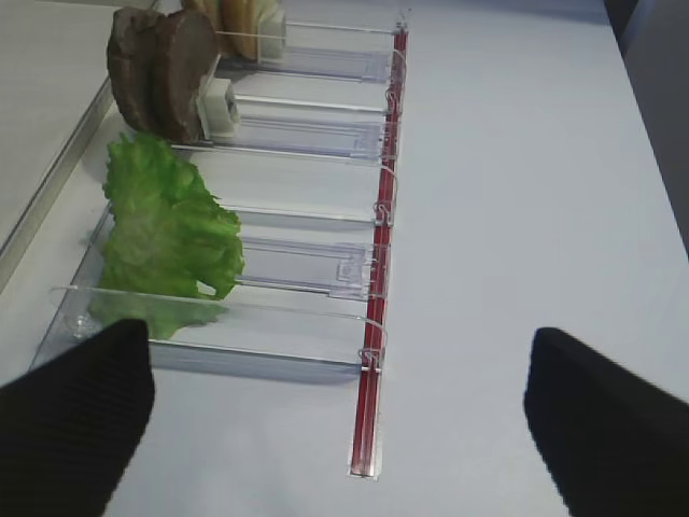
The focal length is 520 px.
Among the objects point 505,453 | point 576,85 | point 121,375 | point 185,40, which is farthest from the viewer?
point 576,85

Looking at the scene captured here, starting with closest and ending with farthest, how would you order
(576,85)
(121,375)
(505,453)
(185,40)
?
(121,375), (505,453), (185,40), (576,85)

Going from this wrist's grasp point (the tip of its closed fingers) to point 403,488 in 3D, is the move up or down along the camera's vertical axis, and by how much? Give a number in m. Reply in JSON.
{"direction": "down", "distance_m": 0.110}

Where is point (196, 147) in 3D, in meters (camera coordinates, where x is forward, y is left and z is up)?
(0.437, 0.125, 0.079)

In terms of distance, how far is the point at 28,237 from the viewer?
37.6 cm

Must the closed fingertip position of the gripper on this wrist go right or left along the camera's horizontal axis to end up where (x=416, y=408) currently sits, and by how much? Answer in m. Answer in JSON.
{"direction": "right", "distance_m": 0.041}

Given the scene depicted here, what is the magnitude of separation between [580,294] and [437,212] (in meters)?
0.116

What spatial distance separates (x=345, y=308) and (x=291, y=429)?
0.084m

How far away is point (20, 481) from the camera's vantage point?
2.89 inches

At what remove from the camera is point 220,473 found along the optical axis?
11.41 inches

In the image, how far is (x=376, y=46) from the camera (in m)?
0.538

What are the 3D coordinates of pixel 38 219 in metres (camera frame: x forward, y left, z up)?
(0.386, 0.225, 0.017)

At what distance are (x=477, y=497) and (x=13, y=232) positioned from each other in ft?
1.129

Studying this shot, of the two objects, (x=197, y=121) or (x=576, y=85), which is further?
(x=576, y=85)

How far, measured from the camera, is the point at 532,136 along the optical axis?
45.9cm

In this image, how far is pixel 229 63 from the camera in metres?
0.508

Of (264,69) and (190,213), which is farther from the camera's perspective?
(264,69)

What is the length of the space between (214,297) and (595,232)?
0.281 meters

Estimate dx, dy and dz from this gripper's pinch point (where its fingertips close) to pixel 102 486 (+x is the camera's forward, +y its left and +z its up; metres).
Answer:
(-0.023, 0.045, -0.021)

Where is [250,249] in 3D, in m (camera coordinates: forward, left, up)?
(0.377, 0.070, -0.005)

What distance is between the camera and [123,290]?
323 millimetres

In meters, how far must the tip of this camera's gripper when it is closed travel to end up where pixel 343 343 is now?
0.215

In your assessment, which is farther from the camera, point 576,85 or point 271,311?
point 576,85

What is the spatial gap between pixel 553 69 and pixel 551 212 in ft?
0.629

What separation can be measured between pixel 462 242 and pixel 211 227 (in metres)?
0.181

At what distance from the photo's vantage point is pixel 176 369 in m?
0.322

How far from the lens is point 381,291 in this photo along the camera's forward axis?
0.352m
